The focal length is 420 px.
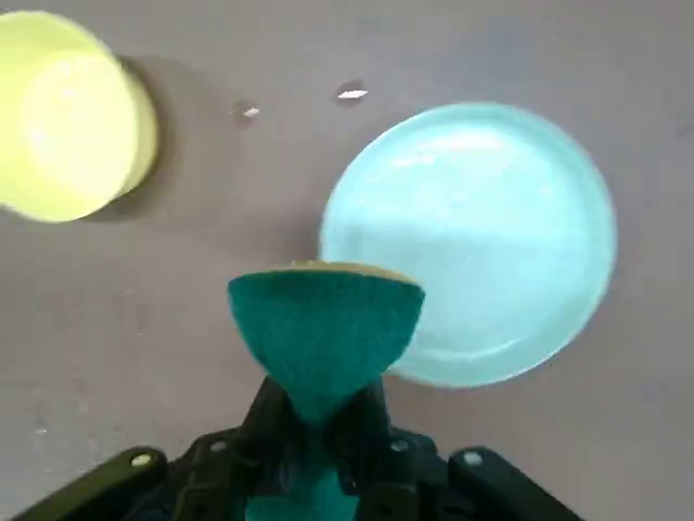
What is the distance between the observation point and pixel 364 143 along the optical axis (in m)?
0.279

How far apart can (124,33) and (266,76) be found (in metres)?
0.100

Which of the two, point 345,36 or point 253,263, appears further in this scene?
point 253,263

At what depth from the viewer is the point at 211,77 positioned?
279 mm

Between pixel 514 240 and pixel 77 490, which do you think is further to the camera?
pixel 514 240

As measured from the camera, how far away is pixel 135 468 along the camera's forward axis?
92 millimetres

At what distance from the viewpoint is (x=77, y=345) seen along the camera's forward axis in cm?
33.1

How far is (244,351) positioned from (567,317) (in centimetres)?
23.0

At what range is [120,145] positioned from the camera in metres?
0.287

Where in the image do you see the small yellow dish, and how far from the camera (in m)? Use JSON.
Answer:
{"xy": [64, 113], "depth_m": 0.286}

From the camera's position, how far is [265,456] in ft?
0.344

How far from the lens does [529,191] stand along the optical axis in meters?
0.272

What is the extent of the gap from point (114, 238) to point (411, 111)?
0.762 ft

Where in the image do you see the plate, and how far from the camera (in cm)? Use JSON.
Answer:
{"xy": [488, 239], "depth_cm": 28.2}

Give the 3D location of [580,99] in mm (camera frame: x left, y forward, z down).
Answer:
(-145, 262, -104)

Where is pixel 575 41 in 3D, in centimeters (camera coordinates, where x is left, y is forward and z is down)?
(-13.8, 25.5, -13.7)

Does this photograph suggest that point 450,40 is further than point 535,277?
No

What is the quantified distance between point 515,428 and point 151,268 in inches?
11.71

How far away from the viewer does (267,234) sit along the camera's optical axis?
0.979 ft
